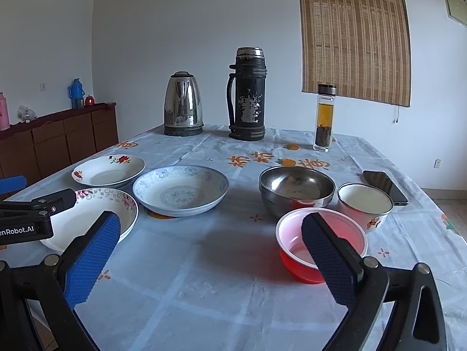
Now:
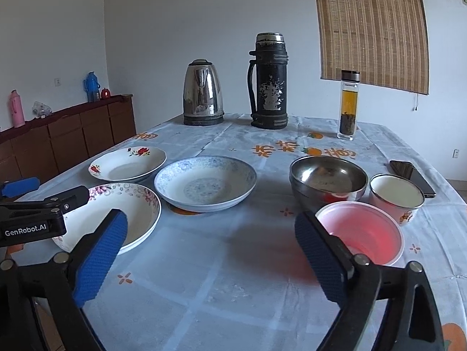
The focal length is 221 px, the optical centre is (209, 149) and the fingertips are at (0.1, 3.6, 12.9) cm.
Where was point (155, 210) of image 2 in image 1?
[132, 214]
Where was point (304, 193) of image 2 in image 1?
[273, 200]
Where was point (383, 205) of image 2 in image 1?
[349, 212]
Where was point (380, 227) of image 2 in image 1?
[345, 232]
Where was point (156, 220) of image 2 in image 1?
[133, 223]
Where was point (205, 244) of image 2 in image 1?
[178, 246]
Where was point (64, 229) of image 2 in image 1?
[51, 232]
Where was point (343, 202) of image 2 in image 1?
[308, 209]
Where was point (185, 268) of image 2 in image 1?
[158, 267]
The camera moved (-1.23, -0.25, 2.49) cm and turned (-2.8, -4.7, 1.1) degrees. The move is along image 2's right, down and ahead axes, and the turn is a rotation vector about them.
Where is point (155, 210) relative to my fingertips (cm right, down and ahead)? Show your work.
Same point in image 1: (132, 214)
Lens distortion: small
With the camera's turn undone = (132, 214) rotated by (2.8, 4.7, -1.1) degrees = (154, 202)
Shift in y = 202 - 210 = -8 px, too small to triangulate
Estimated depth ~ 30.3 cm
Right of the camera ~ -7.9 cm
Down from the camera ~ 8.8 cm
Offset = (right, down, depth) - fingertips = (-7.9, 8.8, 30.3) - (0.1, 3.6, 12.9) = (-8.0, 5.2, 17.4) cm
Would the fingertips close on that exact spot? no
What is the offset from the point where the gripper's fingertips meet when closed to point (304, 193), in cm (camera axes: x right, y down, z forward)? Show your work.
Same point in image 1: (273, 200)
Lens distortion: too large to triangulate
Estimated depth ~ 28.0 cm
Right of the camera ~ 13.1 cm
Down from the camera ~ 6.0 cm
Offset = (right, down, depth) - fingertips = (13.1, 6.0, 28.0) - (0.1, 3.6, 12.9) = (13.0, 2.4, 15.1) cm
Would the fingertips close on that exact spot? no
